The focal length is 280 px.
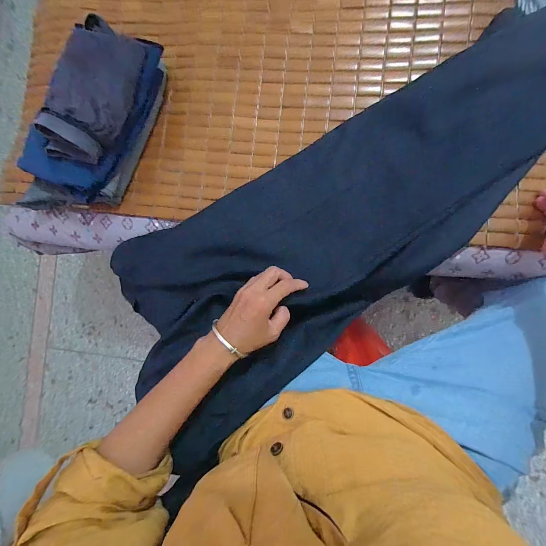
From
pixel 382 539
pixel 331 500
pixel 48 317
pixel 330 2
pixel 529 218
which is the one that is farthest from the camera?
pixel 48 317

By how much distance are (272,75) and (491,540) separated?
24.21 inches

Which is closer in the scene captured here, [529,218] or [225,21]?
[529,218]

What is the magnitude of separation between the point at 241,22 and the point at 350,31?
0.191 metres

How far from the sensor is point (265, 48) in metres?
0.490

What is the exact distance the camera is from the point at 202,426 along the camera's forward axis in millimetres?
354

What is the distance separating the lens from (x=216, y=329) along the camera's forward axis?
0.342m

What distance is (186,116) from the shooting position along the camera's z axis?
50.4cm

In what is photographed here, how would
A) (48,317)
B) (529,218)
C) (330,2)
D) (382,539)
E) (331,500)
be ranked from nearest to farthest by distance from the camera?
(382,539)
(331,500)
(529,218)
(330,2)
(48,317)

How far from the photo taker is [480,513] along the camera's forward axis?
201 millimetres

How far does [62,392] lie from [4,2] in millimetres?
1627

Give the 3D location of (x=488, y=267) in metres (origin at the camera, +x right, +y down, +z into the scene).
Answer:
(0.328, -0.008, 0.434)

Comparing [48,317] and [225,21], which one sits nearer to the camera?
[225,21]

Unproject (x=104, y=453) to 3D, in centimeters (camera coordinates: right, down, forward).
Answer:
(-17.1, 18.2, 29.2)

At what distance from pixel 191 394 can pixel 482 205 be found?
46.5cm

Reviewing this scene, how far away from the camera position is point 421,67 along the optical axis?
0.460m

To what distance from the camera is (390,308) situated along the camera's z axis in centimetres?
86.8

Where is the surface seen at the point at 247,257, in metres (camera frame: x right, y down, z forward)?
(-0.039, -0.024, 0.428)

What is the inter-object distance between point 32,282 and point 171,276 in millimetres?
1074

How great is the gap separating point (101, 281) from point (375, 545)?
3.612 feet

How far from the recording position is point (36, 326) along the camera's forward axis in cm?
108.6

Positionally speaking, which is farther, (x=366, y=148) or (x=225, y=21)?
(x=225, y=21)

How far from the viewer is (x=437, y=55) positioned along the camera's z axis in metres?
0.454
